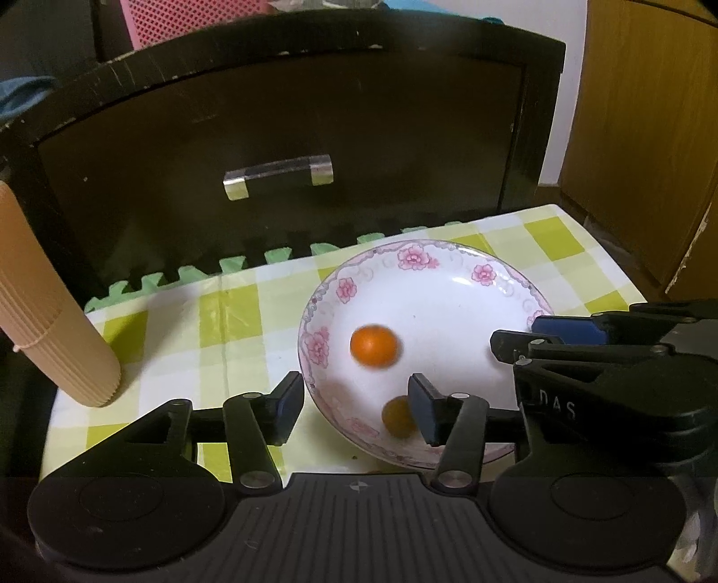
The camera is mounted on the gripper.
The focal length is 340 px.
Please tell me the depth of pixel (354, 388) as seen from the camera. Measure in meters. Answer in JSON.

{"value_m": 0.218}

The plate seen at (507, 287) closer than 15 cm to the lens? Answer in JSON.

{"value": false}

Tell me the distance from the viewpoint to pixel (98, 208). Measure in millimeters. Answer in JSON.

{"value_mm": 239}

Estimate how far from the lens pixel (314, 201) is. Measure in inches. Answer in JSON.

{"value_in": 11.7}

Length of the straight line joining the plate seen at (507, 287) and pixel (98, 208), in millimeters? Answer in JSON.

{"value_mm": 377}

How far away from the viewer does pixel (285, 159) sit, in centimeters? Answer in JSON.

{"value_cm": 26.2}

